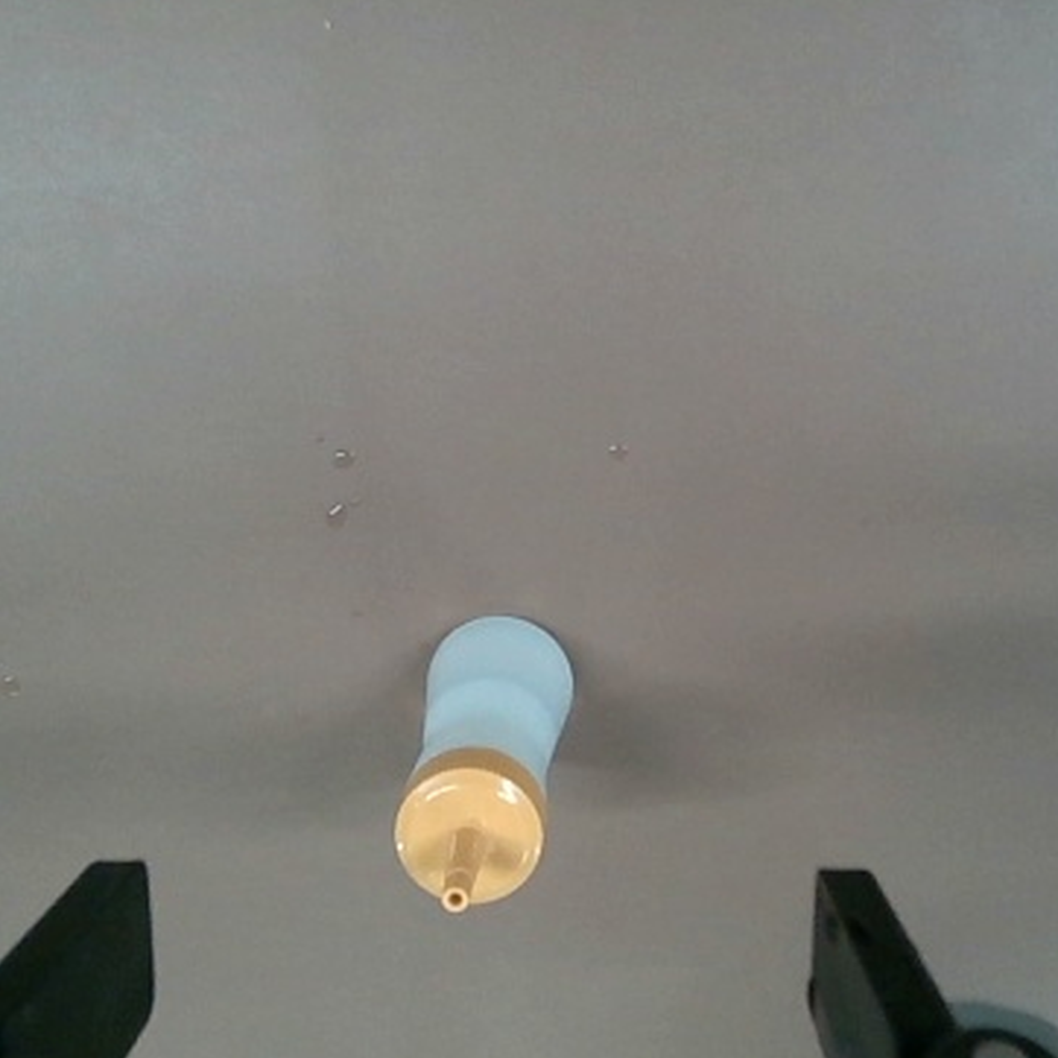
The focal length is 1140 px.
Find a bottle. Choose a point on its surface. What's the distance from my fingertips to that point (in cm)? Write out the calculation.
Where the fingertips would meet: pixel (490, 892), depth ≈ 16.4 cm
Bottle: pixel (486, 758), depth ≈ 41.1 cm
Ahead = object depth - fingertip depth = 41.1 - 16.4 = 24.7 cm
Right of the fingertips ≈ -1.8 cm
Down from the fingertips ≈ 4.1 cm
Total distance = √(ahead² + right² + down²) = √(24.7² + (-1.8)² + 4.1²) = 25.1 cm
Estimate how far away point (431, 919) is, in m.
0.585
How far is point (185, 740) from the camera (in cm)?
56.9
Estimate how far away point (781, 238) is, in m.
0.518
